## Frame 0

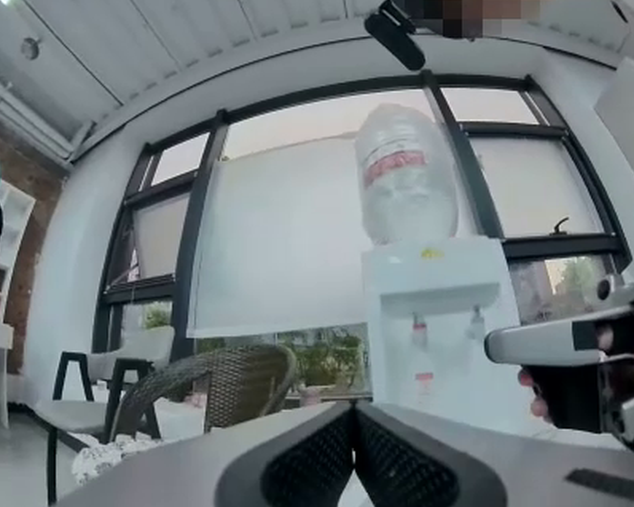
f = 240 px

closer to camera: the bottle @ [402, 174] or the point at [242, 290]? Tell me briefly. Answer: The bottle @ [402, 174].
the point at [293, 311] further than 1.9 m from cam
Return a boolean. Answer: False
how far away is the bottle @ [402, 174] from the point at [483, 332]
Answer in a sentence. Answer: The distance is about 0.40 m.
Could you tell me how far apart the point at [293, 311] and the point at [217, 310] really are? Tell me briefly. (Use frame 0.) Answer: Best guess: 0.47 m.
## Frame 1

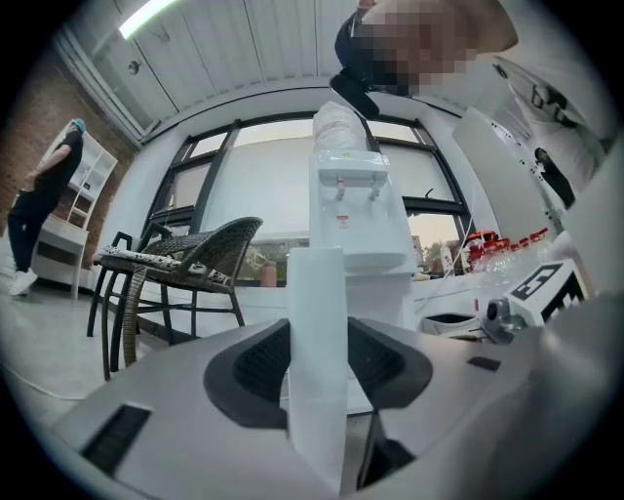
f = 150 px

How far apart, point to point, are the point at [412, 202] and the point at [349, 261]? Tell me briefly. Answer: About 1.13 m, straight-line.
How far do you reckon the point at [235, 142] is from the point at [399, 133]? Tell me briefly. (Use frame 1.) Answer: roughly 2.13 m
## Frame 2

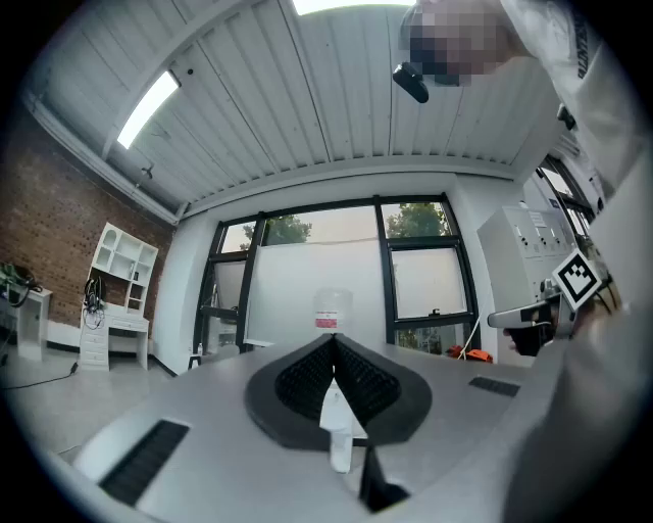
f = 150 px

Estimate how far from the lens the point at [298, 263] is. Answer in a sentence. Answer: That's 1.81 m.
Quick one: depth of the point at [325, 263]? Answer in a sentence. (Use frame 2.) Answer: It's roughly 1.73 m from the lens.
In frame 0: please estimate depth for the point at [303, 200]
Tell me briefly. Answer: Maybe 1.40 m.
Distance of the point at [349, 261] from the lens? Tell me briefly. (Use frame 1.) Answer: Estimated at 0.34 m.
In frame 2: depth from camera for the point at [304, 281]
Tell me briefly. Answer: 1.71 m.
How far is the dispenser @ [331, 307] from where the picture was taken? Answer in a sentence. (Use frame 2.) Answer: The dispenser @ [331, 307] sits about 0.92 m away.
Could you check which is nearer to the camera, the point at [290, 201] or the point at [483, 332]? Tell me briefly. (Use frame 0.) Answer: Looks like the point at [483, 332].
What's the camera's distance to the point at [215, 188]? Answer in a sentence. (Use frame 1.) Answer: That's 1.29 m.
